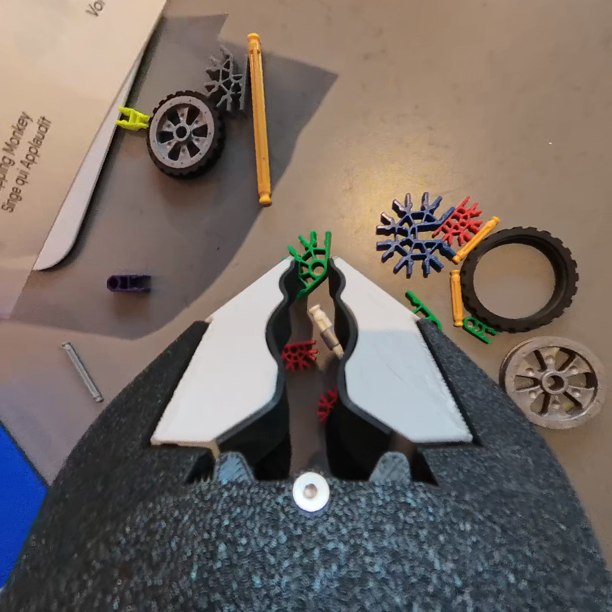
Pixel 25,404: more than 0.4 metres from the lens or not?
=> no
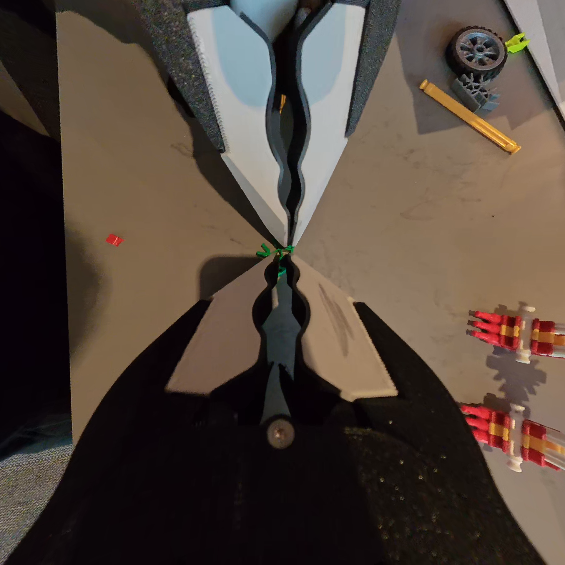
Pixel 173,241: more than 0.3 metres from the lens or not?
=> no
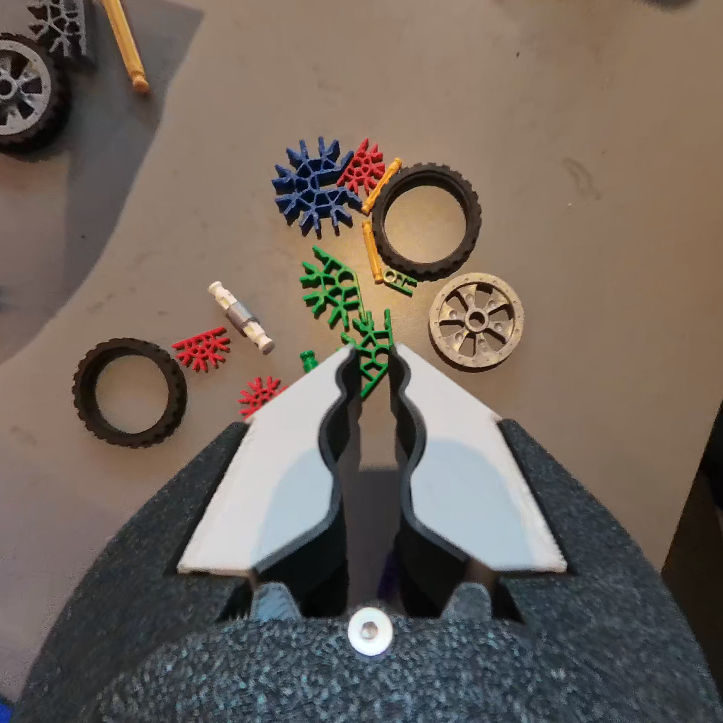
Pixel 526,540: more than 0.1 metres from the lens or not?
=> no
